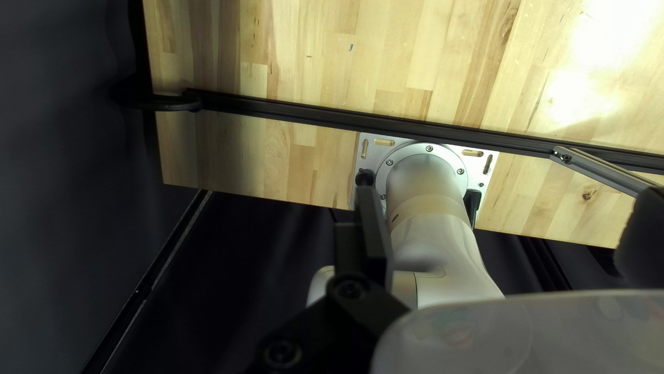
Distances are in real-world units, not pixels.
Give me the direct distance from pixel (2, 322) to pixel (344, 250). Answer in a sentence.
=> Measured point to point, pixel (2, 322) and pixel (344, 250) are 20.9in apart.
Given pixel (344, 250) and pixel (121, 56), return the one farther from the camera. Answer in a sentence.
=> Of pixel (344, 250) and pixel (121, 56), the one with the larger depth is pixel (121, 56).
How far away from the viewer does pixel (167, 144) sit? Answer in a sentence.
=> The estimated depth of pixel (167, 144) from the camera is 25.1in.
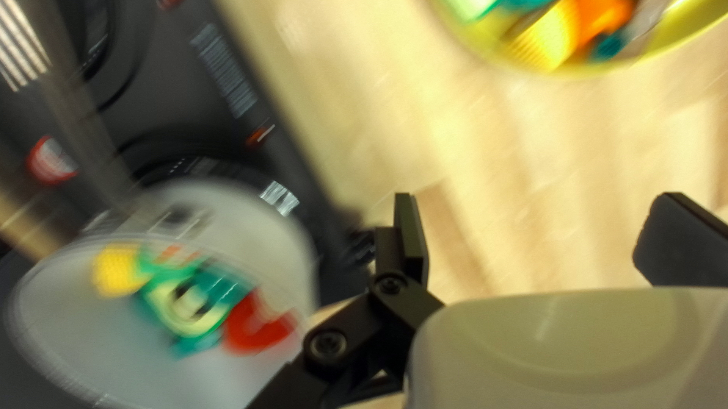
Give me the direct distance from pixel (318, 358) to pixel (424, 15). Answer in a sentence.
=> Measured point to point, pixel (318, 358) and pixel (424, 15) are 10.6in apart.
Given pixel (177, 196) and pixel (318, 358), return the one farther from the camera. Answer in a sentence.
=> Of pixel (177, 196) and pixel (318, 358), the one with the larger depth is pixel (177, 196).
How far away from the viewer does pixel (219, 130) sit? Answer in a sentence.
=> The estimated depth of pixel (219, 130) from the camera is 11.0in.
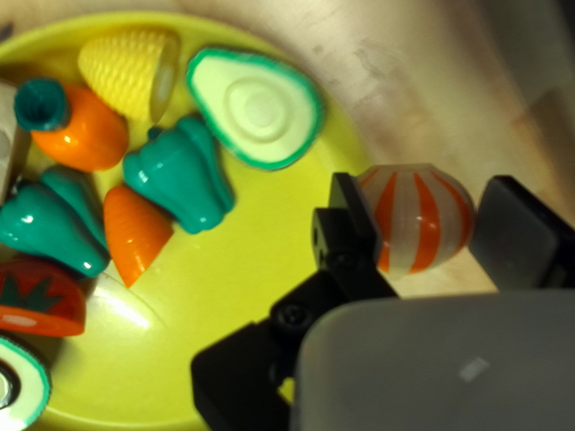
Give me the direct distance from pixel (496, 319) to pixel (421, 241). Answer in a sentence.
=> Measured point to point, pixel (496, 319) and pixel (421, 241) are 2.7in apart.
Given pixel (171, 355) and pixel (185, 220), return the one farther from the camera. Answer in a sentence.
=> Of pixel (171, 355) and pixel (185, 220), the one with the larger depth is pixel (171, 355).
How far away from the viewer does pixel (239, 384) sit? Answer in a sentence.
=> The estimated depth of pixel (239, 384) from the camera is 3.4in.
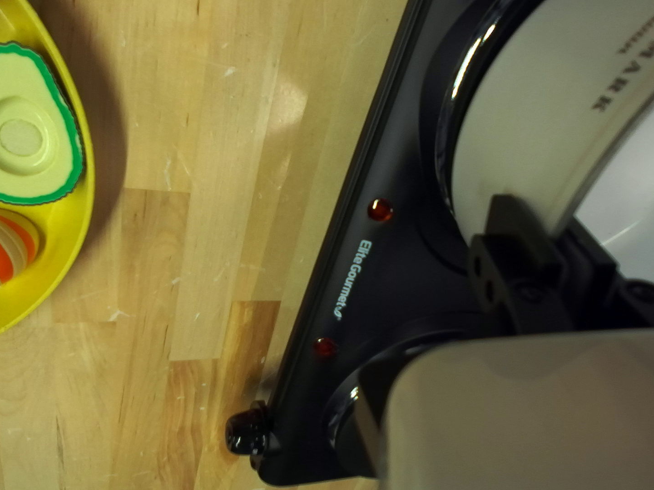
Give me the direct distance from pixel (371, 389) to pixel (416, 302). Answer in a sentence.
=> Measured point to point, pixel (371, 389) and pixel (416, 302) are 7.7in apart.
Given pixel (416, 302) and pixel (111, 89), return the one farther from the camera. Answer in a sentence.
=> Of pixel (416, 302) and pixel (111, 89), the one with the larger depth is pixel (416, 302).
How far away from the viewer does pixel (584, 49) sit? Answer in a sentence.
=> The estimated depth of pixel (584, 49) from the camera is 5.2in.
